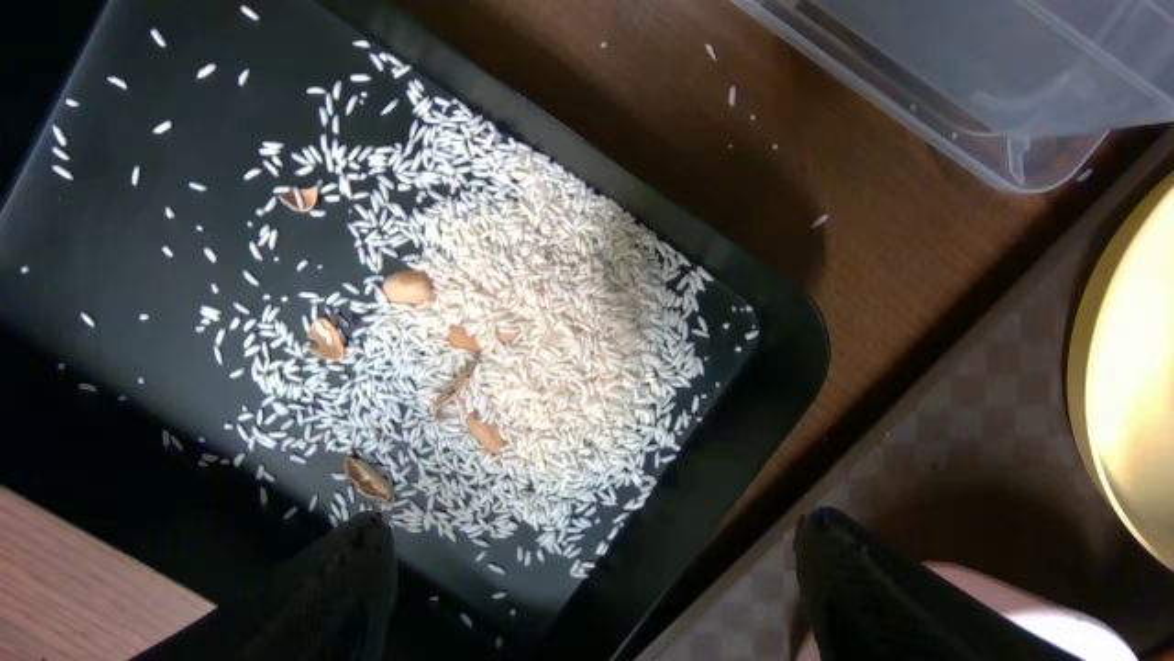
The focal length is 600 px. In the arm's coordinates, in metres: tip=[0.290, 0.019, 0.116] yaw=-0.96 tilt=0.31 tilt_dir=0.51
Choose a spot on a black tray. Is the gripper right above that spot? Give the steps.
Black tray: at (173, 513)
Spot straight below the gripper: (577, 376)
Error right in the image: about -0.140 m
Error up in the image: about -0.046 m
Image right, in the arm's axes = (cos(yaw), sin(yaw)) = (cos(-0.96), sin(-0.96)) = (0.574, -0.819)
Image up, in the arm's axes = (-sin(yaw), cos(yaw)) = (0.819, 0.574)
Move = error right * image right + error up * image up = -0.140 * (0.574, -0.819) + (-0.046) * (0.819, 0.574) = (-0.118, 0.088) m
Target = tip + move = (0.290, 0.019) + (-0.118, 0.088) = (0.172, 0.107) m
Distance to move = sqrt((-0.118)^2 + 0.088^2) = 0.147 m
Lined up (within 0.02 m)? 0.147 >= 0.02, so no
